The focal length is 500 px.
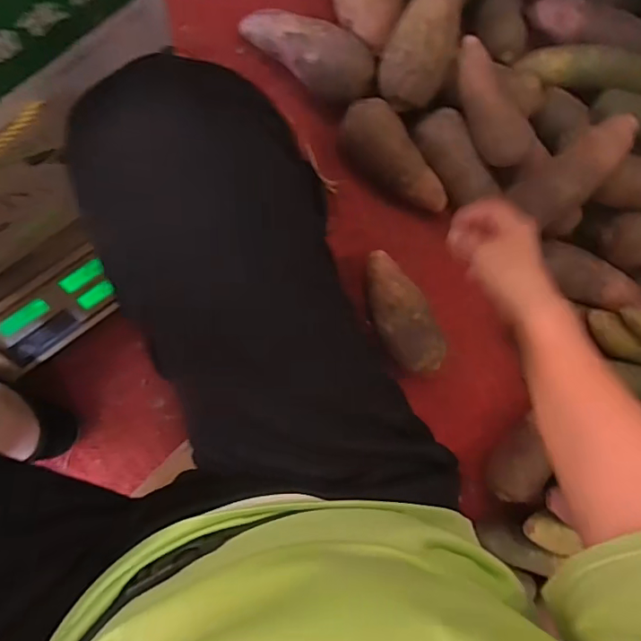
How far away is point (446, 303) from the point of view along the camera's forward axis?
732 mm

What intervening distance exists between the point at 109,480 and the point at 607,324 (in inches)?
27.76

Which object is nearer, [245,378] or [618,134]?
[245,378]

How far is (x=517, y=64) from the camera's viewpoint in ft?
2.320

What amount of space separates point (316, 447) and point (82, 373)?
1.475 feet

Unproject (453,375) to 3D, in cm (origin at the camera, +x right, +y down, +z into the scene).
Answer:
(19.8, 8.2, 74.0)

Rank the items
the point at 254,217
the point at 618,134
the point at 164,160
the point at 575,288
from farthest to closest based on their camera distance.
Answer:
the point at 575,288, the point at 618,134, the point at 254,217, the point at 164,160

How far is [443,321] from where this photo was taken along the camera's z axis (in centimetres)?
73.7

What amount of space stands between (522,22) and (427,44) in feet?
0.601

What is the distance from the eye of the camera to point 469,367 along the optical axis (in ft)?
2.402

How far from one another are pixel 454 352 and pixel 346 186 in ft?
0.953

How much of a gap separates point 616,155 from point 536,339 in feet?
1.251

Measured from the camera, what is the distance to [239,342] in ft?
1.006

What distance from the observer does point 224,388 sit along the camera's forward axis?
12.11 inches

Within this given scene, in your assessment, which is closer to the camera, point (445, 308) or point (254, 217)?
point (254, 217)

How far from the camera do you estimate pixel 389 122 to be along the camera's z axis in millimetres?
640

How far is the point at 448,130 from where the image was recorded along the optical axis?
64.3cm

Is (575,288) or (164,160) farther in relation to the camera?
(575,288)

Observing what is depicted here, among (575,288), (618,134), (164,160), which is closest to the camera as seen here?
(164,160)

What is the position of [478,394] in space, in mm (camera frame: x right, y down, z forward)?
(232, 109, 729)

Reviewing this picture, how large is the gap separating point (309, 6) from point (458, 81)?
26.3cm

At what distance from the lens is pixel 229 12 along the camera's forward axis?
2.358ft

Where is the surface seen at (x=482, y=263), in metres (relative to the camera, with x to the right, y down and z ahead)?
(0.140, -0.049, 0.428)
